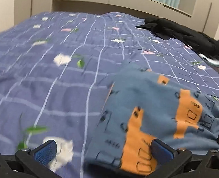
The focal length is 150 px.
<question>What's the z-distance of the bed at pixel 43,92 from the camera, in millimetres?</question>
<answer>221 mm, roughly.</answer>
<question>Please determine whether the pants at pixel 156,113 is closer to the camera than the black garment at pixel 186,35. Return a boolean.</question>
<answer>True</answer>
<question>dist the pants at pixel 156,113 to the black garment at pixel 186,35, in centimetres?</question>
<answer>roughly 98 cm</answer>
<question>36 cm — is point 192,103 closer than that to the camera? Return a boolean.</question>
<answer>True</answer>
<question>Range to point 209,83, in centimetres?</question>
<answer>About 39 cm.</answer>
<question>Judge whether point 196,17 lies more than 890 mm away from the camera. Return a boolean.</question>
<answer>True</answer>
